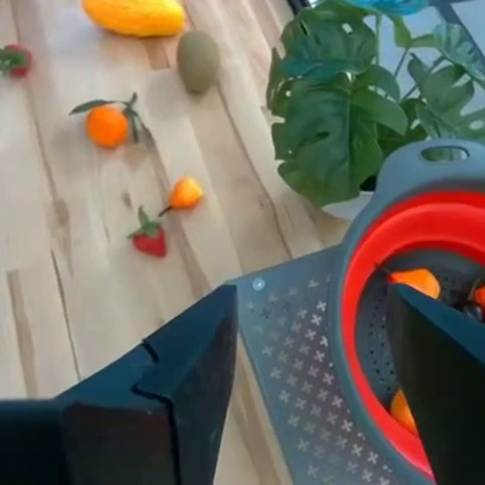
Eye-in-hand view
If you pull the small orange fruit located at [106, 120] toward the centre of the photo, on which side of it are you, right or left?
Answer: right
Is the strip of image to the left of the small orange fruit located at [106, 120] narrower than the strip to its right?
Answer: yes
Would the NumPy slice img[:, img.shape[1] // 2:] include the part of the red bowl located at [471, 225]?
Answer: yes
